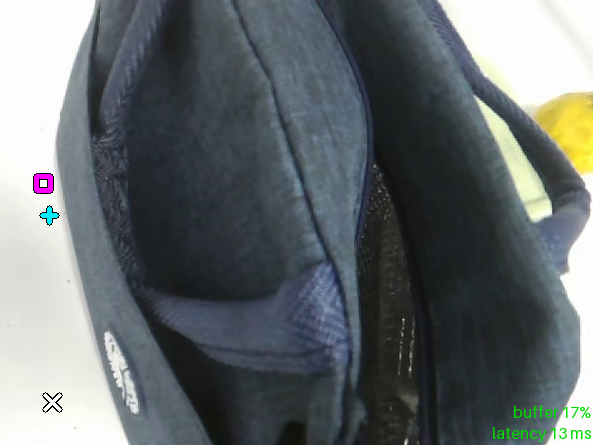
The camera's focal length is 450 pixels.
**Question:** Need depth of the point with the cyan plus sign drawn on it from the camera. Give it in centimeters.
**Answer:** 26.9 centimetres

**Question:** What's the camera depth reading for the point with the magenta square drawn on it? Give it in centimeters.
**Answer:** 27.1 centimetres

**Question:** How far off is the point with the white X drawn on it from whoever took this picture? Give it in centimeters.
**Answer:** 25.4 centimetres

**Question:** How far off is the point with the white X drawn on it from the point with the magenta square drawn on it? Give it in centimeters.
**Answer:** 12.4 centimetres

